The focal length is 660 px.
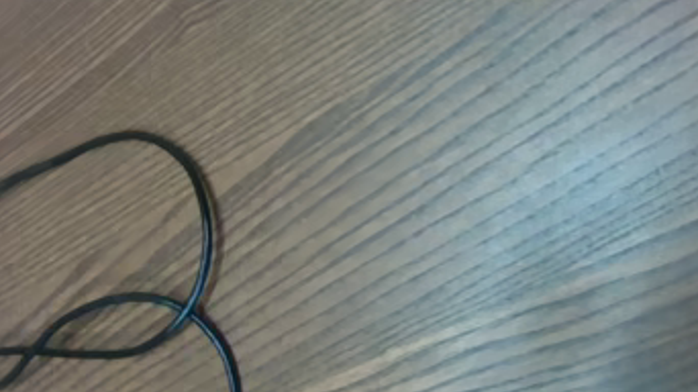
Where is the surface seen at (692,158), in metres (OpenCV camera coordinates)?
(0.143, -0.016, 0.264)

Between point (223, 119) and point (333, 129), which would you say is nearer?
point (333, 129)

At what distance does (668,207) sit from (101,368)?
0.313 metres

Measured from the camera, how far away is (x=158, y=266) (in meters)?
0.371

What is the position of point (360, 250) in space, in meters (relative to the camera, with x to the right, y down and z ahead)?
(0.006, 0.027, 0.323)

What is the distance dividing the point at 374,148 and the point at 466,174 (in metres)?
0.048

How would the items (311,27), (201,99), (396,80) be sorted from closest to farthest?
(396,80)
(311,27)
(201,99)

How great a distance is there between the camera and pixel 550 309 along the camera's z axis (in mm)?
284

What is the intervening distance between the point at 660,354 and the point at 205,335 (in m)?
0.227

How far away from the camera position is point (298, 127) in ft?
1.119

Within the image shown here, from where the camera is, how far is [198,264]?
36.1cm

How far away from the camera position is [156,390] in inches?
14.46

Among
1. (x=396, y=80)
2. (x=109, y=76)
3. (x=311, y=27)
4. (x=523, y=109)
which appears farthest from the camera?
(x=109, y=76)

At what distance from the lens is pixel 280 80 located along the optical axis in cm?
34.7

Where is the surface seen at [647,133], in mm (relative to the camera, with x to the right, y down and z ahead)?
(127, -26, 272)

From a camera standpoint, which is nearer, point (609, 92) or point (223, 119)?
point (609, 92)

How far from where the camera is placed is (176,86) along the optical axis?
37.4 centimetres

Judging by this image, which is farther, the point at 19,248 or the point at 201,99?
the point at 19,248

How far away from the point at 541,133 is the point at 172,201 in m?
0.200

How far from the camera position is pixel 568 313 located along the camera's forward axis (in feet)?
0.920

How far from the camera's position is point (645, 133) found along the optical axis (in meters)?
0.272

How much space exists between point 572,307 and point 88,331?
27.1 cm

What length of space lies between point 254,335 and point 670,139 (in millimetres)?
221
